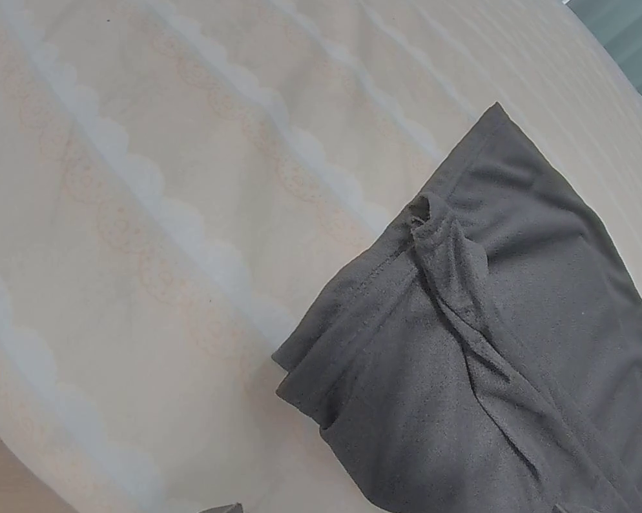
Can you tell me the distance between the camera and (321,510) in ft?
0.35

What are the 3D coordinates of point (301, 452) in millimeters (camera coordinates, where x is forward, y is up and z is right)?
(116, -74, -10)

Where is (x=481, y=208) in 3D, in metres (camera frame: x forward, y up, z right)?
(0.204, 0.035, 0.101)

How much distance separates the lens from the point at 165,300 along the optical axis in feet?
0.42

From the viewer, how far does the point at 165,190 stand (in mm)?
147

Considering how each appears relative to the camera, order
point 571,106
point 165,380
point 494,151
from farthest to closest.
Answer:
1. point 571,106
2. point 494,151
3. point 165,380

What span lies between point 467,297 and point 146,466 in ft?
0.54

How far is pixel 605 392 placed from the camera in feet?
0.59

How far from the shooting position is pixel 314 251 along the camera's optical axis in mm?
157

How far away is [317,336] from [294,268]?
0.03 metres

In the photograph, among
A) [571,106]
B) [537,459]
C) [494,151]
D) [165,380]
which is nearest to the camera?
[165,380]

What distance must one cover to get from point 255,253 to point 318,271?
0.03 metres

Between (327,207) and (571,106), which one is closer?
(327,207)

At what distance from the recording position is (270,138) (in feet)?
0.58

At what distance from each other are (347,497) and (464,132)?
0.25m

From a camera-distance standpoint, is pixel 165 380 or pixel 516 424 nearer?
pixel 165 380

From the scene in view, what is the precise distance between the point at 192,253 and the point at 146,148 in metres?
0.06

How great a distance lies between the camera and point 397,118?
21.8 centimetres

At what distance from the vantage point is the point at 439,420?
0.13 m

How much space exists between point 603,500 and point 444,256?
207 millimetres

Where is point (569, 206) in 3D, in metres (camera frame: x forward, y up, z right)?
(0.234, 0.053, 0.199)

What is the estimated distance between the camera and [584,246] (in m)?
0.23

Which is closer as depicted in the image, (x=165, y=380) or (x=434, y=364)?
(x=165, y=380)
